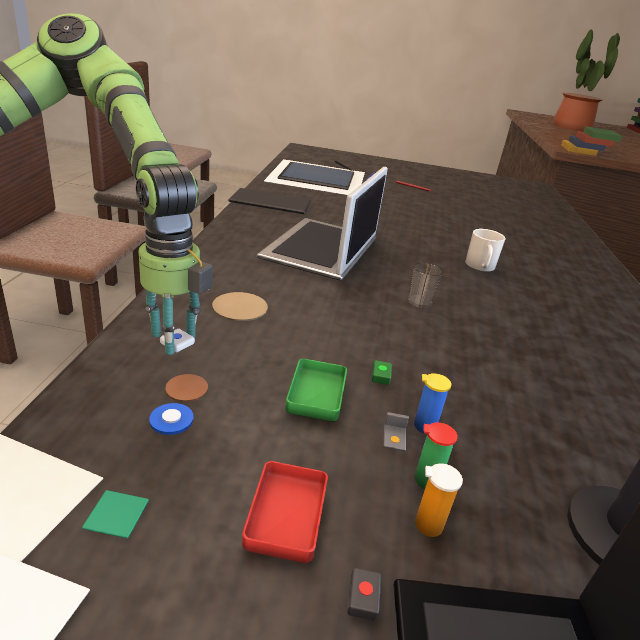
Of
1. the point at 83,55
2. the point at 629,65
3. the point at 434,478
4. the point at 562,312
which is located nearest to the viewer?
the point at 434,478

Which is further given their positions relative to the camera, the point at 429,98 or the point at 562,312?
the point at 429,98

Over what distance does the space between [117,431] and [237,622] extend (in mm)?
345

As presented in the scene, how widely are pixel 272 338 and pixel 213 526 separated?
1.474 feet

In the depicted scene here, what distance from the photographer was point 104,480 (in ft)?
2.293

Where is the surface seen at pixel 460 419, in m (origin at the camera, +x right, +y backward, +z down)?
(0.244, -0.897, 0.173)

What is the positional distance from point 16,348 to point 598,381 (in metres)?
2.116

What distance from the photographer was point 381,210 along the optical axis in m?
1.828

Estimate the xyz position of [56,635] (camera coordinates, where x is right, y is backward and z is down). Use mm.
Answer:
(-266, -523, 319)

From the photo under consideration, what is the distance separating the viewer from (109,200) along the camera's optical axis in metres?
2.409

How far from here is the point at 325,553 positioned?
2.114 feet

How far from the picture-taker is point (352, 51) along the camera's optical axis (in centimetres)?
408.4

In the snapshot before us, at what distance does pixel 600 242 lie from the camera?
1813 millimetres

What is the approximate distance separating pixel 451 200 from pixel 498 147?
2.610 metres

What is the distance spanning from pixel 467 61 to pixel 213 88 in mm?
2075

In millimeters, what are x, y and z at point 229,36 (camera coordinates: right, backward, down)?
(-728, -4161, -2279)

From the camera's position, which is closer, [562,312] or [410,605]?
[410,605]

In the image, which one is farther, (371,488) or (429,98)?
(429,98)

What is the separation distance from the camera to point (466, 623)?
0.571 m

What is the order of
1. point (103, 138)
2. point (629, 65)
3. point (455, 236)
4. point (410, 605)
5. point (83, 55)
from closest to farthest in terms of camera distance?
point (410, 605), point (83, 55), point (455, 236), point (103, 138), point (629, 65)

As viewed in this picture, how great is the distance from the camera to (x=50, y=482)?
0.682 metres

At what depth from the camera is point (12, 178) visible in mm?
1865

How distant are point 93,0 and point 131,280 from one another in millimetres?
2894
